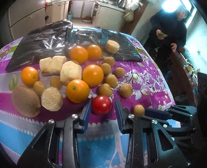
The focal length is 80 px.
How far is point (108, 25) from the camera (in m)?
1.139
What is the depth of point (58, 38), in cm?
17.7
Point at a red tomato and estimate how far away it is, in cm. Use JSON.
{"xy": [101, 104], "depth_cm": 10.7}
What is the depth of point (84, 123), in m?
0.072
